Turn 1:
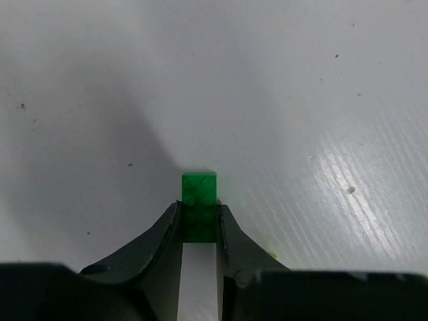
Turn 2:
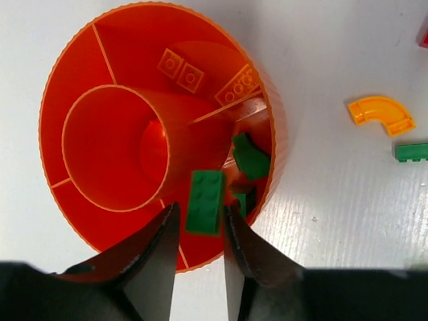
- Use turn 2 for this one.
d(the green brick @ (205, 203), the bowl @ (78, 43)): 119 mm
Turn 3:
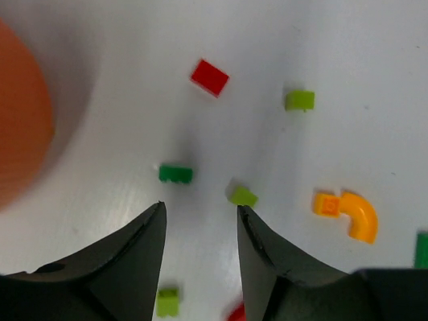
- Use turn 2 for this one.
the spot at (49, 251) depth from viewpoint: 338 mm
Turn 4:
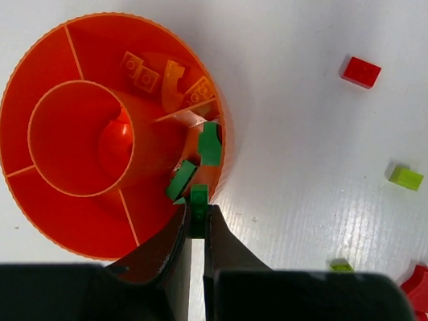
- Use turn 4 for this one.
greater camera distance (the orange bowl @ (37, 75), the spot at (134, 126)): the orange bowl @ (37, 75)
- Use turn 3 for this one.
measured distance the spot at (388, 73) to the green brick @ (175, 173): 181 mm
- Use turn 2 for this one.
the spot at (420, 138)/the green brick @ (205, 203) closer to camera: the green brick @ (205, 203)
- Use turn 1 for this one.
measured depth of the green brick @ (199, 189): 144 mm
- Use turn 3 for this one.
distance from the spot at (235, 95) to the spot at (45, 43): 138 mm
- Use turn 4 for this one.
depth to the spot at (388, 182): 251 mm
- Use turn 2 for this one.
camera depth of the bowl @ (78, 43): 183 mm
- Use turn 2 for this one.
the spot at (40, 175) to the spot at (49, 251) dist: 85 mm
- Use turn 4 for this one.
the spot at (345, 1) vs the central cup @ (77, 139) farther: the spot at (345, 1)
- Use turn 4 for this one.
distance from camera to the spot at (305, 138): 260 mm
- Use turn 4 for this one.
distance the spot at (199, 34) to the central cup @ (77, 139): 136 mm
